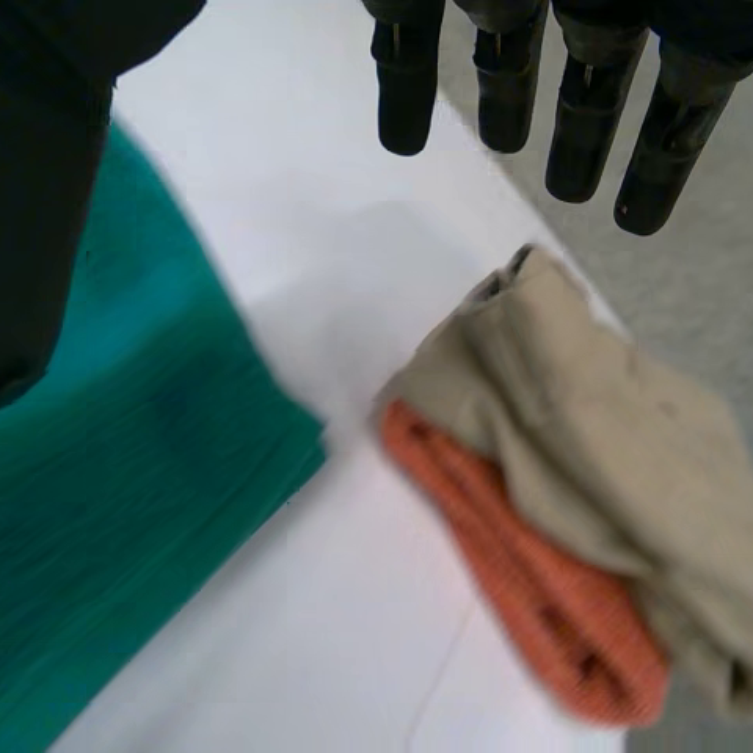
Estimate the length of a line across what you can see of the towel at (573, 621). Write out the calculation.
Real span ≈ 17.6 cm
Endpoints: (443, 433), (645, 725)
Span in the image = √((645 − 443)² + (725 − 433)²) = 355 px
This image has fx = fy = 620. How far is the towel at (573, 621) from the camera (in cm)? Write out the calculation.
Distance from the camera = focal length × real span ÷ span in the image = 620 × 17.6 ÷ 355 = 30.7 cm
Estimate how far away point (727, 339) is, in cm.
63.8
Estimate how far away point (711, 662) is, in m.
0.290
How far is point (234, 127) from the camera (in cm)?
37.9
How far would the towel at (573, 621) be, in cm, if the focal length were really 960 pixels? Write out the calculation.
Distance from the camera = focal length × real span ÷ span in the image = 960 × 17.6 ÷ 355 = 47.6 cm
